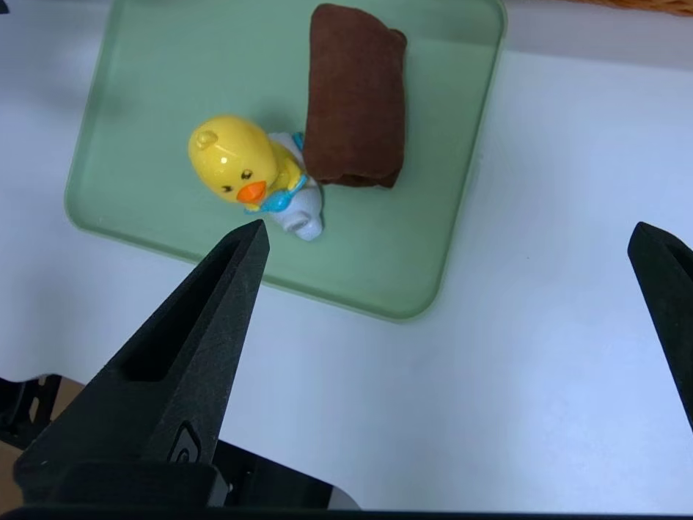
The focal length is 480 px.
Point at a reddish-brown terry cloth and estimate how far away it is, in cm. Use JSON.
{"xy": [354, 143], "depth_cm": 33.1}
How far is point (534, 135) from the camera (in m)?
0.363
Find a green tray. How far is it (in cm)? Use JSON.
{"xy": [204, 56], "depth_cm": 44.2}
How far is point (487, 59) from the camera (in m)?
0.374
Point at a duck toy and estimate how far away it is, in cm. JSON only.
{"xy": [246, 159], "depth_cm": 30.2}
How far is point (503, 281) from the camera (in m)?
0.360
